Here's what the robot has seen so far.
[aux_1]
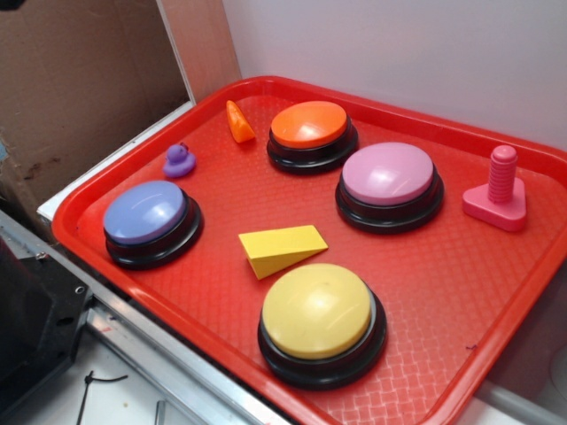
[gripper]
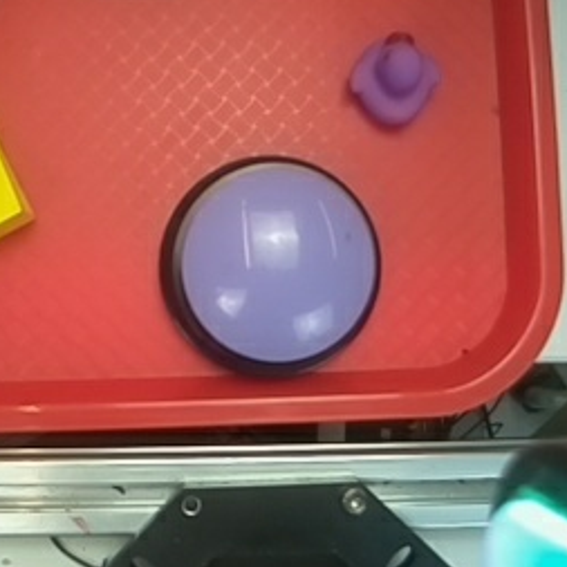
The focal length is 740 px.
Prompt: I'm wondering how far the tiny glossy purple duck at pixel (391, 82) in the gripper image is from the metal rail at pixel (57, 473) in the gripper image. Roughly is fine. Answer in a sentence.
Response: distance from the metal rail at pixel (57, 473) in the gripper image to the tiny glossy purple duck at pixel (391, 82) in the gripper image is roughly 200 millimeters

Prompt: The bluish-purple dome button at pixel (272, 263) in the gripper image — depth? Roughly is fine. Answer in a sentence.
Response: The distance between the lens and the bluish-purple dome button at pixel (272, 263) in the gripper image is 267 millimeters.

